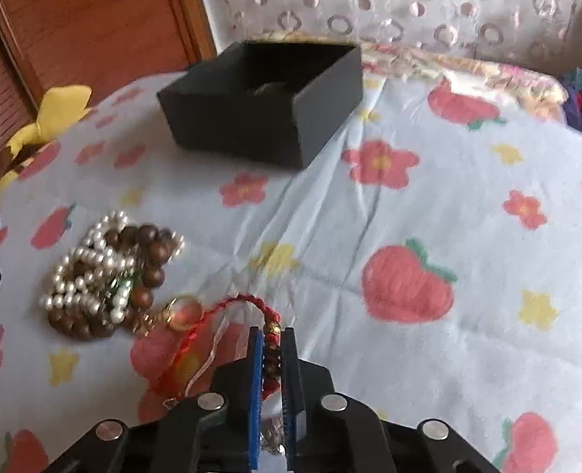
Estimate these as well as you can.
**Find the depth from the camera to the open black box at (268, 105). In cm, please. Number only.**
18.7

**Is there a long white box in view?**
no

